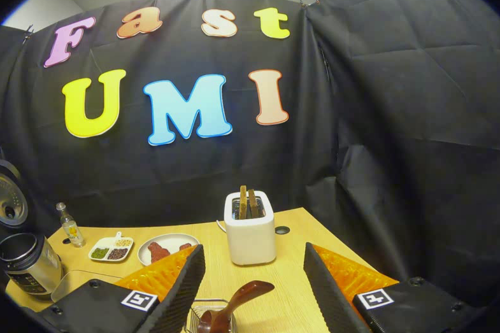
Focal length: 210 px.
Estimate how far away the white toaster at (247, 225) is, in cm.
48.3
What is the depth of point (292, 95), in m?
0.92
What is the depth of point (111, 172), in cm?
74.7
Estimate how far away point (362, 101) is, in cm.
75.9
